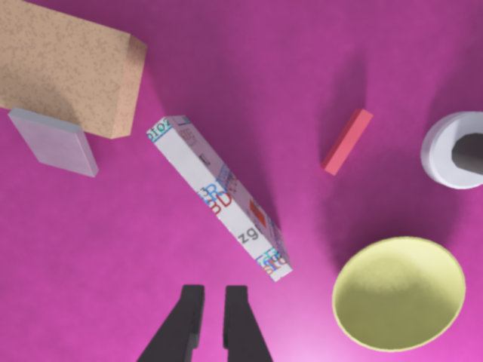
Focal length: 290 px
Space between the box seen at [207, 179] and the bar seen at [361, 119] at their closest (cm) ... 9.1
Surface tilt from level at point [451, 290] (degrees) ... 57
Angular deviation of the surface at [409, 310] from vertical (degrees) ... 53
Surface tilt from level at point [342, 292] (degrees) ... 44
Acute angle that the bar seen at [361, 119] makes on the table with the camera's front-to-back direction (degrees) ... 25
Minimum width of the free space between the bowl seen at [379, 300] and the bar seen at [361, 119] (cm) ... 9.2
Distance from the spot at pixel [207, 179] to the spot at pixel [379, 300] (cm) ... 30.7
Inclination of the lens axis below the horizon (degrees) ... 76
